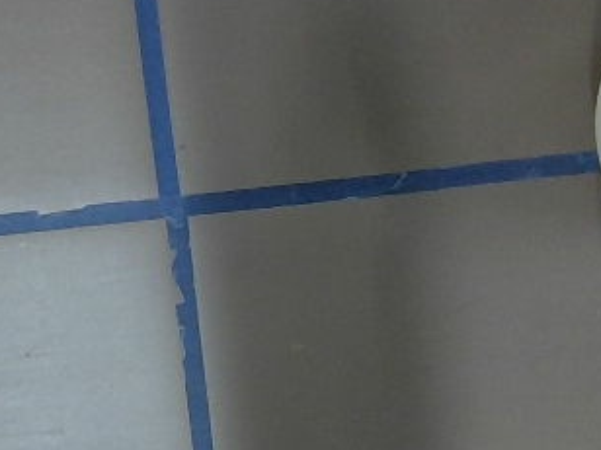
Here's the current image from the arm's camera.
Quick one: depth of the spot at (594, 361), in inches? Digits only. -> 17.8
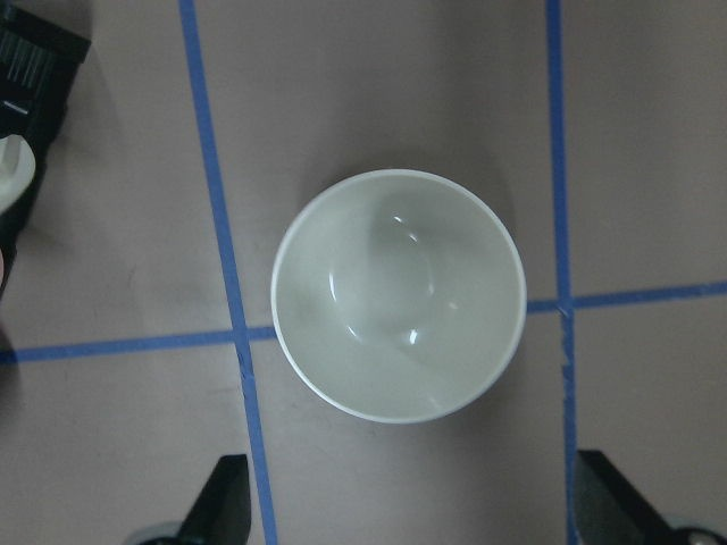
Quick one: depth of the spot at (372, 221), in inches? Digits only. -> 14.8
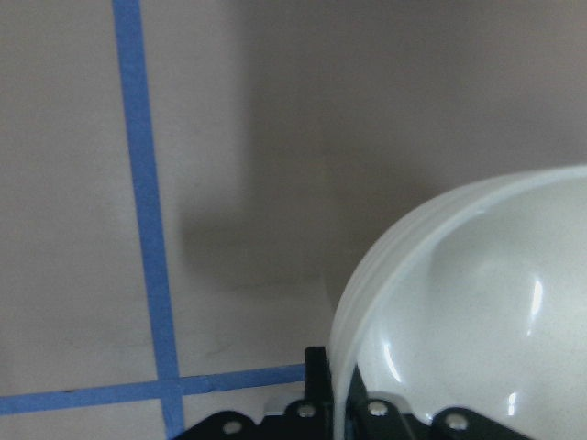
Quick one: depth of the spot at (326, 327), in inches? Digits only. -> 8.3
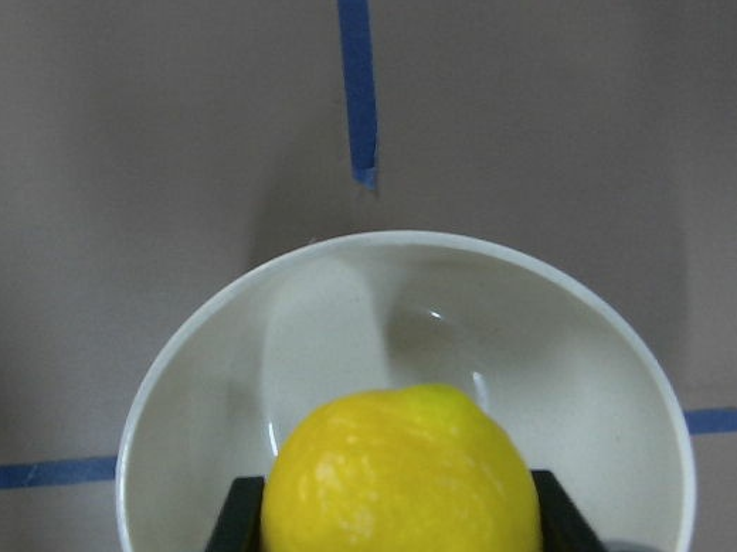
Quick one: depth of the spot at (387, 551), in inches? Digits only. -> 5.2
